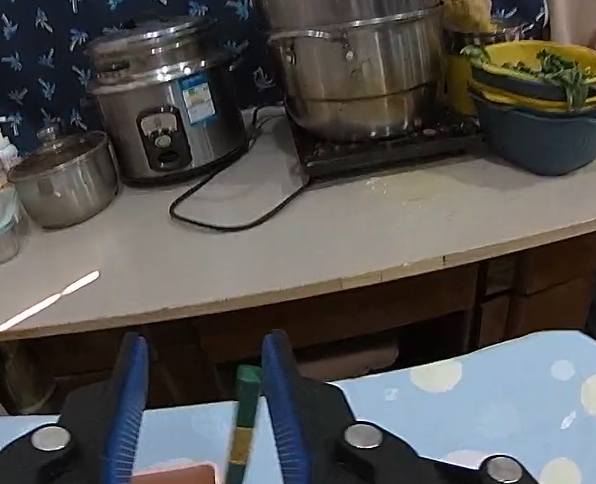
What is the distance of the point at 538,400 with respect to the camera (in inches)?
13.92

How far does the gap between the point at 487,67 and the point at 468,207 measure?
0.19 m

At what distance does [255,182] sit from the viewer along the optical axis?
28.66 inches

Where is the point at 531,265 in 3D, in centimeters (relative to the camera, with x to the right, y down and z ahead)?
(36.3, 3.7, 67.4)

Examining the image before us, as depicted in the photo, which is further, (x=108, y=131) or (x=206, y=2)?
(x=206, y=2)

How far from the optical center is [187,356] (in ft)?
2.18

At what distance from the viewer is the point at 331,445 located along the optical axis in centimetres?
7.9

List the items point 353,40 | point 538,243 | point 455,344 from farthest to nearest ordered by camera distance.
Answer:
point 455,344 → point 353,40 → point 538,243

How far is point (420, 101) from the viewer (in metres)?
0.66

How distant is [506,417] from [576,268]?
0.46 meters

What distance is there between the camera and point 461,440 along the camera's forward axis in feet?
1.12

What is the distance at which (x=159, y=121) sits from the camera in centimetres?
69.7

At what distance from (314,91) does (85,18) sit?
561mm

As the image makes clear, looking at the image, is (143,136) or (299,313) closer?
(299,313)

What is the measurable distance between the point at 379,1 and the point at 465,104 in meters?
0.25

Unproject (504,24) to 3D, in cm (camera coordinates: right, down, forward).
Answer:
(39.9, -38.7, 75.5)

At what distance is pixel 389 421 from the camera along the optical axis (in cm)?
37.3

